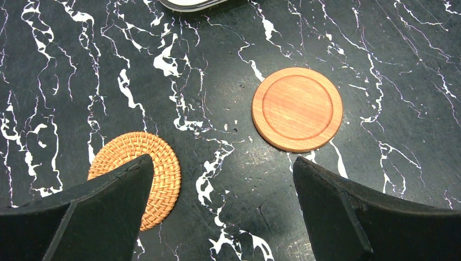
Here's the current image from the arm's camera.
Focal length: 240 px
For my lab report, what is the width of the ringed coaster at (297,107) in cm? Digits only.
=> 8.8
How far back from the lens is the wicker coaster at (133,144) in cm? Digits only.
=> 24.1
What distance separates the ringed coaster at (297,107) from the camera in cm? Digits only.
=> 23.5
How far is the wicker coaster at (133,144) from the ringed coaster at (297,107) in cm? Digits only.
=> 17.1
